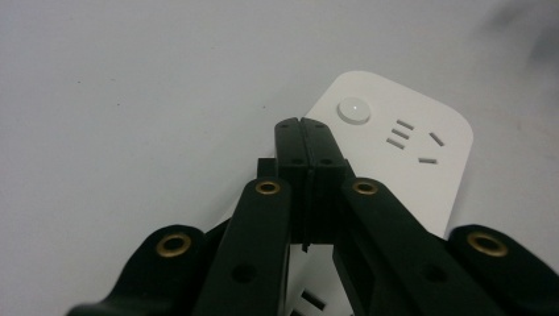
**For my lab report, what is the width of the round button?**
1.4 centimeters

